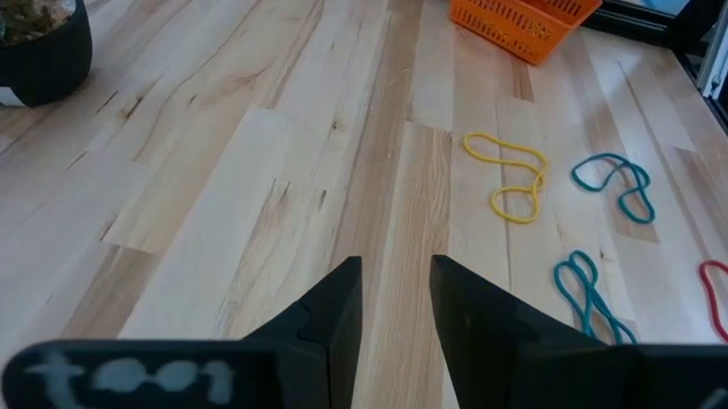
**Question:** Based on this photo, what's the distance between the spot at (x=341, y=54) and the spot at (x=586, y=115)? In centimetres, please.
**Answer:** 26.6 centimetres

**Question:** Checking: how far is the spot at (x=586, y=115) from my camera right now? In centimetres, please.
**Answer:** 38.8 centimetres

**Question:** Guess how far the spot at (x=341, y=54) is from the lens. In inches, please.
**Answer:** 14.9 inches

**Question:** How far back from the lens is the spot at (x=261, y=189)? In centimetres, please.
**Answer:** 26.3 centimetres

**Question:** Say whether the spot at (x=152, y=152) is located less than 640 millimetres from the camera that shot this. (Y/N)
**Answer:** Y

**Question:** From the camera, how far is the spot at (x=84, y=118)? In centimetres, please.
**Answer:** 27.4 centimetres

